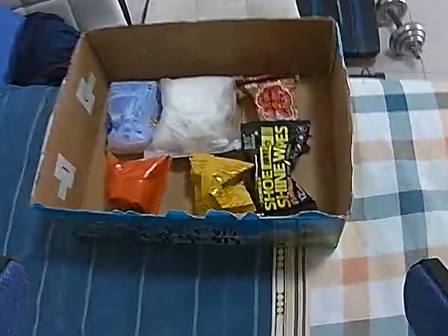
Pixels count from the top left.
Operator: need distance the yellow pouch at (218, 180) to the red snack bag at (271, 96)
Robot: 14.2 centimetres
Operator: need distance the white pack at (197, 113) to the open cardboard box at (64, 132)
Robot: 17.9 centimetres
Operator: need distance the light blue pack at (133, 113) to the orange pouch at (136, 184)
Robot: 10.1 centimetres
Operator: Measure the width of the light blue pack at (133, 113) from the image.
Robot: 7.4 centimetres
